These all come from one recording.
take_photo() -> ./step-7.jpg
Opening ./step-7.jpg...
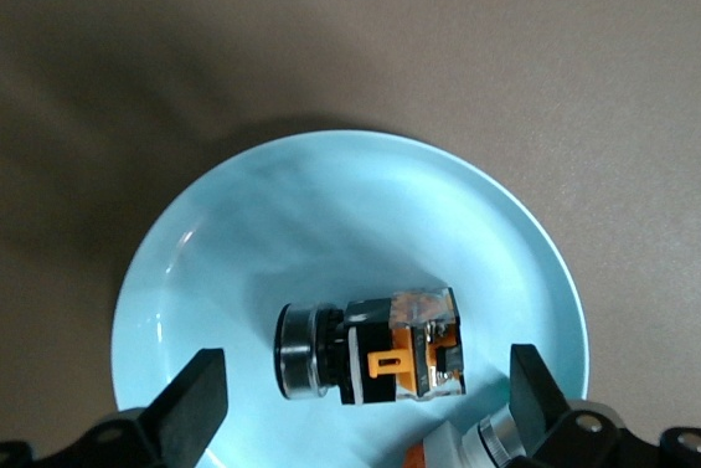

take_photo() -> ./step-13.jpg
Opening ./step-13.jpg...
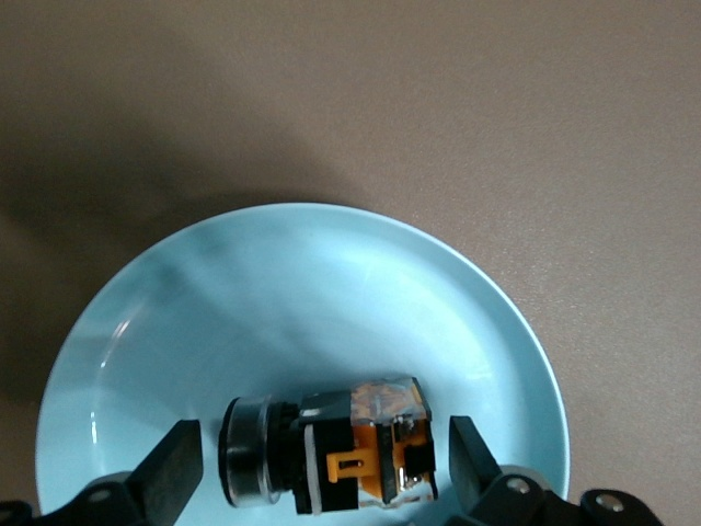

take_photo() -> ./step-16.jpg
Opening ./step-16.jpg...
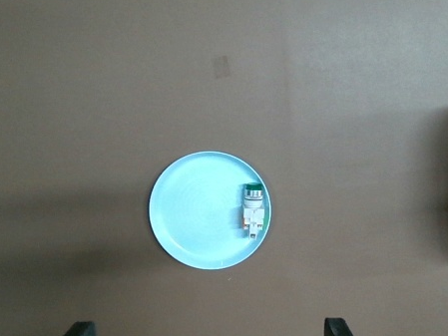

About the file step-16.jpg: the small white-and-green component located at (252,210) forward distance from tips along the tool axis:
16.0 inches
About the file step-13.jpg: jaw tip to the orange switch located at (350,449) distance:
1.5 inches
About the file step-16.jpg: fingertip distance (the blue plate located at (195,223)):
17.4 inches
